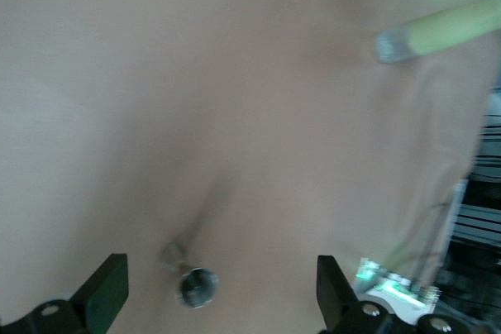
Operator: What tool-frame translation puts the tip on the small metal jigger? Round it. Answer in a sentence.
Robot: Getting the fingertips onto the small metal jigger requires moving 4 cm to the left, 13 cm down and 20 cm forward.
